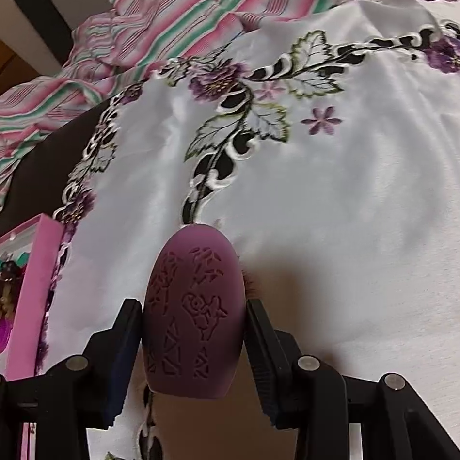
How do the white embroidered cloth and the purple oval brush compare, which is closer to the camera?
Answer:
the purple oval brush
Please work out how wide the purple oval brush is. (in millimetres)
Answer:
38 millimetres
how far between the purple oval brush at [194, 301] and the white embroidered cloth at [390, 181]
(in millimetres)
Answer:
131 millimetres
